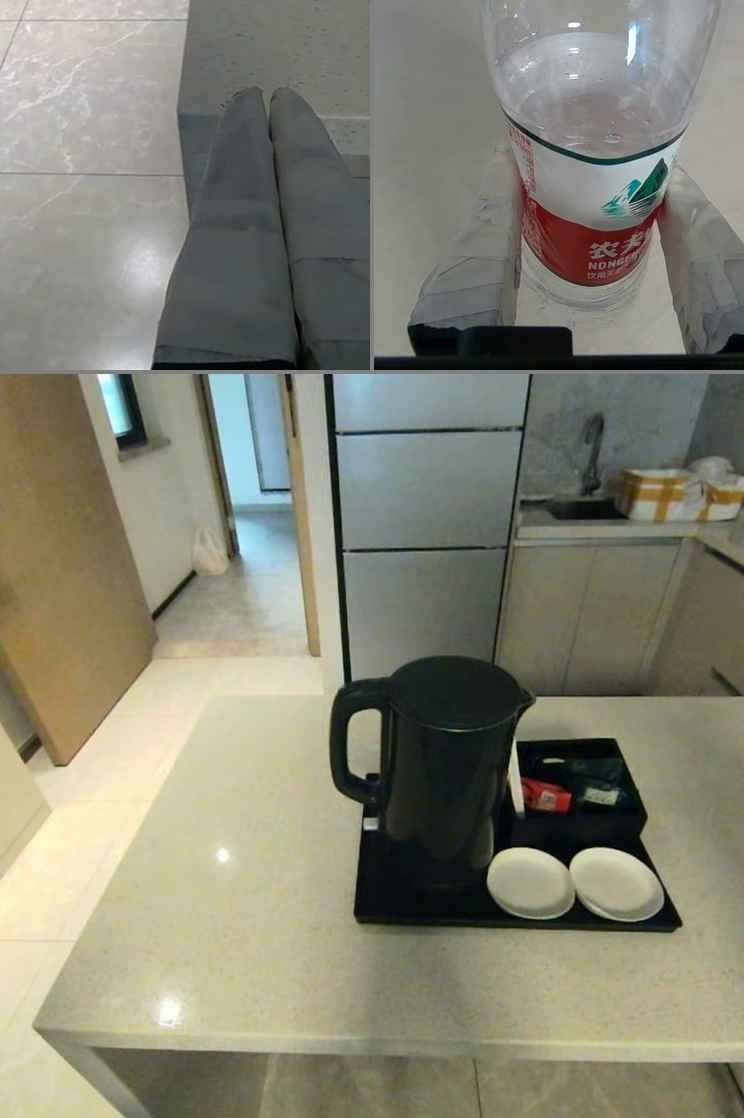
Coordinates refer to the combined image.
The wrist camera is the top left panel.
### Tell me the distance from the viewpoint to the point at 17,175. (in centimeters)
Around 142.6 cm

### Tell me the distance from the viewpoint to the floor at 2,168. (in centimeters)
Around 144.5 cm

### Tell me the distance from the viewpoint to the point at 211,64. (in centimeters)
Around 39.6 cm

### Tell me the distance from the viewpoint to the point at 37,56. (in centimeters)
Around 169.1 cm

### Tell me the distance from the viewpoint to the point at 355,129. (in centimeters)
Around 36.7 cm

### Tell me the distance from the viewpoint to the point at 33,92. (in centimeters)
Around 160.3 cm

